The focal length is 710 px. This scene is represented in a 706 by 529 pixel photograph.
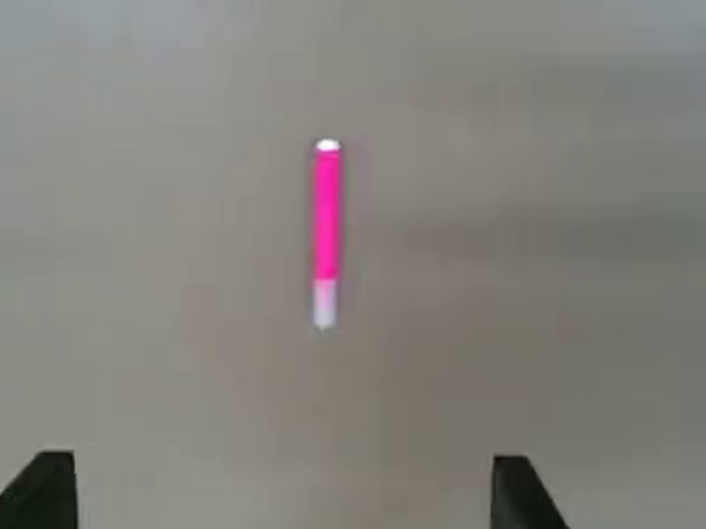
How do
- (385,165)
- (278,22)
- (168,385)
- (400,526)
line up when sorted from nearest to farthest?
1. (278,22)
2. (385,165)
3. (168,385)
4. (400,526)

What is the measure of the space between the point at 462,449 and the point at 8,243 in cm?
37.2

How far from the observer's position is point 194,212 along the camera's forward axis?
0.492 metres

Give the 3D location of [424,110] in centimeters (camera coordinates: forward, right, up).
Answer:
(47.1, 4.7, 10.3)

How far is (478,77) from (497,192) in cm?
7.9

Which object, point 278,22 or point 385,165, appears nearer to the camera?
point 278,22

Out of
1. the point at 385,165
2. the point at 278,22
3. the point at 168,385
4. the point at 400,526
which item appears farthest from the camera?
the point at 400,526

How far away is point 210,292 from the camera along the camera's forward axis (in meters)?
0.511

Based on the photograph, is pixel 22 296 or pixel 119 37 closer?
pixel 119 37

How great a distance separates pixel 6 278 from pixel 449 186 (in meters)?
0.326

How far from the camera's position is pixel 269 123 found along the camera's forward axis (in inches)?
18.62

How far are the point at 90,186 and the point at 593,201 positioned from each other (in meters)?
0.350

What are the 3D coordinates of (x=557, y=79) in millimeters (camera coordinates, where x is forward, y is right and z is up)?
(466, 134, 122)

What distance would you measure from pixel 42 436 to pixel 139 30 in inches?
12.67

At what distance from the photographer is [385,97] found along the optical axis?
46.8 centimetres

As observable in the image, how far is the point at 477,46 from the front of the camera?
18.04 inches

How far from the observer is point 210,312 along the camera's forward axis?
0.517 metres

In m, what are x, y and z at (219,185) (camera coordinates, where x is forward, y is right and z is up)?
(0.486, -0.092, 0.055)

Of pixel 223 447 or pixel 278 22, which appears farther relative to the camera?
pixel 223 447

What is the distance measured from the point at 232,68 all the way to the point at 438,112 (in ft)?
0.459

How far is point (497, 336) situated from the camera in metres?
0.524

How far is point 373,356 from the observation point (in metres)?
0.528

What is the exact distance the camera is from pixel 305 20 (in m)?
0.452
